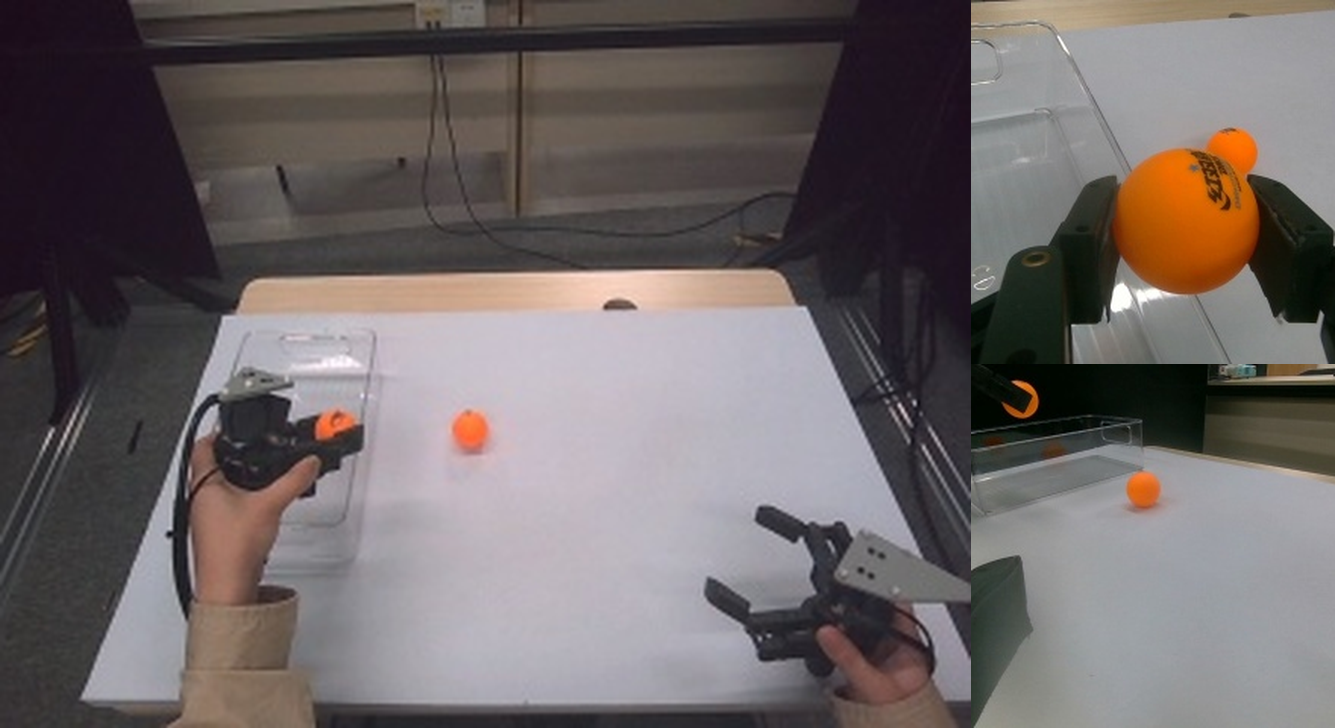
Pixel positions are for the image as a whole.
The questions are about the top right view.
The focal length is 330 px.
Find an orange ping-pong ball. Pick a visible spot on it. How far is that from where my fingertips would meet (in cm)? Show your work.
Where the fingertips would meet: at (1178, 203), depth: about 11.4 cm
Orange ping-pong ball: at (1185, 220), depth: about 6.7 cm
Ahead = object depth - fingertip depth = 6.7 - 11.4 = -4.7 cm
Right of the fingertips: about -0.2 cm
Down from the fingertips: about 0.0 cm
Total distance = sqrt(ahead^2 + right^2 + down^2) = sqrt((-4.7)^2 + (-0.2)^2 + 0.0^2) = 4.7 cm
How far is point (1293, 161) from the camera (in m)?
0.298
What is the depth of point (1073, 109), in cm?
22.7
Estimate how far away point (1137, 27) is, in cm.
36.9
